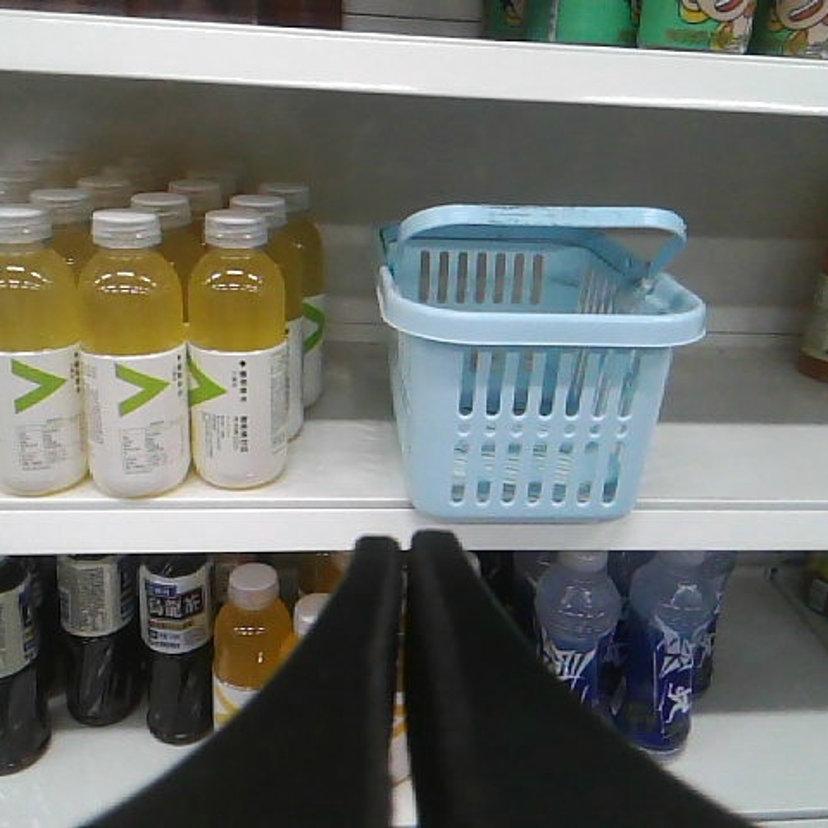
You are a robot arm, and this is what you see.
<question>Is the gripper currently to the right of the basket at (x=539, y=321), so that it must move left?
a) Yes
b) No</question>
<answer>b</answer>
<question>i need the depth for the basket at (x=539, y=321)
a) 0.246 m
b) 0.483 m</question>
<answer>b</answer>
